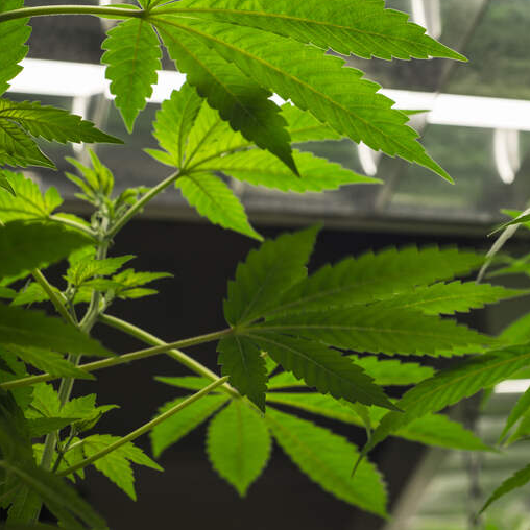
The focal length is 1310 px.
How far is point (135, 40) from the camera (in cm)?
45.9
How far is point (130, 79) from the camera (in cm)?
46.2
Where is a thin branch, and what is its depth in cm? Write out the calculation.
Pixel: (143, 428)
Opposite edges: (57, 474), (226, 378)
Size in pixels = √((226 − 57)² + (474 − 378)²) = 194 px
Actual size ≈ 6.9 cm
Distance = focal length × actual size ÷ size in pixels = 1310 × 6.9 ÷ 194 = 46.6 cm
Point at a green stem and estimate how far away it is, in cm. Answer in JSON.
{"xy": [110, 360], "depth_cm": 41.6}
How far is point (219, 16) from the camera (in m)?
0.449
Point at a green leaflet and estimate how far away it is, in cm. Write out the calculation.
Pixel: (307, 83)
Opposite edges: (152, 19), (447, 175)
Size in pixels = √((447 − 152)² + (175 − 19)²) = 334 px
Actual size ≈ 11.2 cm
Distance = focal length × actual size ÷ size in pixels = 1310 × 11.2 ÷ 334 = 43.9 cm
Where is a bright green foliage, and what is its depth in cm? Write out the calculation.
Pixel: (317, 16)
Opposite edges: (161, 11), (461, 57)
Size in pixels = √((461 − 161)² + (57 − 11)²) = 304 px
Actual size ≈ 10.3 cm
Distance = focal length × actual size ÷ size in pixels = 1310 × 10.3 ÷ 304 = 44.4 cm
